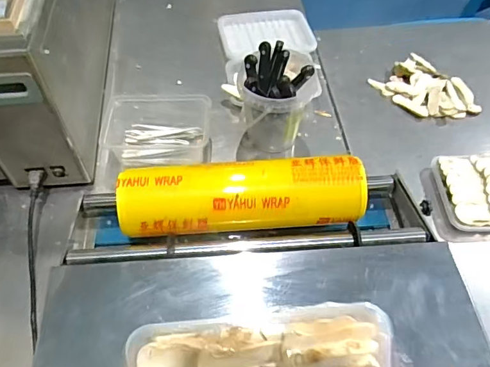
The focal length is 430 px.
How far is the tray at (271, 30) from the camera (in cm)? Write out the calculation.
Endpoints: (219, 38), (312, 31)
Real span: about 19.1 cm
Span in pixels = sqrt((312 - 219)^2 + (38 - 31)^2) = 93 px
Depth = focal length * real span / span in pixels = 430 * 19.1 / 93 = 88.3 cm
